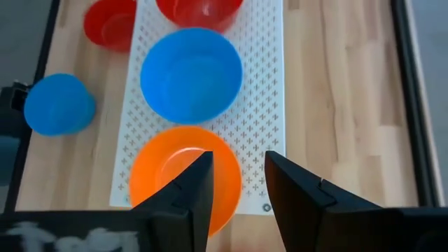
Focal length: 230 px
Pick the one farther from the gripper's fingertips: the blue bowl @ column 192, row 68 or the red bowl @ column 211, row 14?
red bowl
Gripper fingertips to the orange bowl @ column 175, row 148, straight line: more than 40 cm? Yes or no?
No
